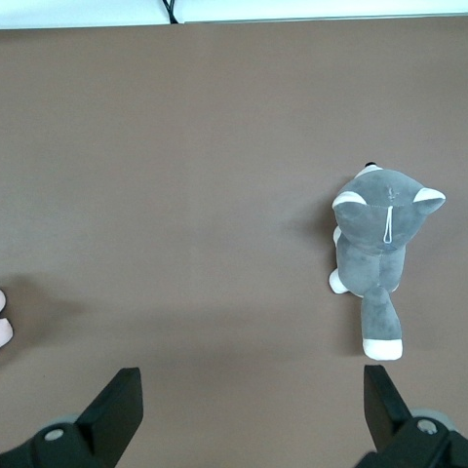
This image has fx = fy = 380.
Question: In the wrist-mounted camera's picture, how far above or below the tool's aim does the husky plush located at (380,207) appear?
Answer: Up 5.9 cm

Question: Tell me which way, left or right, the TCP should go for the husky plush located at (380,207).
Answer: Right

Question: remaining fingertip advance to the husky plush located at (380,207)?
Answer: ~30.9 cm

